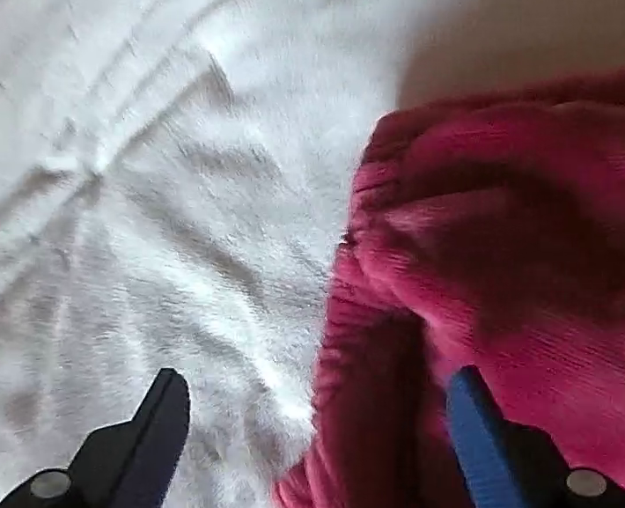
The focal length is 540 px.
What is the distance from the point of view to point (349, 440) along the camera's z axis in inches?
5.93

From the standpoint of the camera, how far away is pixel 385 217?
15.4 cm

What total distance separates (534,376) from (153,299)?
184 mm

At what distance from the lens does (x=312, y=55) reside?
234 millimetres

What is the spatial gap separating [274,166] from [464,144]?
10.8 cm

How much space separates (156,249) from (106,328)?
5.0cm

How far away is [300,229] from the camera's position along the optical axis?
0.232 meters

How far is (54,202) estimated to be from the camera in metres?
0.300

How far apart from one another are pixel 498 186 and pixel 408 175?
0.027 metres

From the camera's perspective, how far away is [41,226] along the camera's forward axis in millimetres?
298

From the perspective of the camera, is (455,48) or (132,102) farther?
(132,102)

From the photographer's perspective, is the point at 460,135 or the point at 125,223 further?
the point at 125,223

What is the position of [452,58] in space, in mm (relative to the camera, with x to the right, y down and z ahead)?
(57, -80, 208)

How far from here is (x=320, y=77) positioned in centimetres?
23.2

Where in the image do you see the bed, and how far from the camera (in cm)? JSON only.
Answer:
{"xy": [185, 80], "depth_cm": 27.2}

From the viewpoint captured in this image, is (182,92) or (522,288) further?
(182,92)

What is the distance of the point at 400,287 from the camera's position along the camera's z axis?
0.147 metres

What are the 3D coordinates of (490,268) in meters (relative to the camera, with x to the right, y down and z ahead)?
(0.047, 0.004, 0.138)
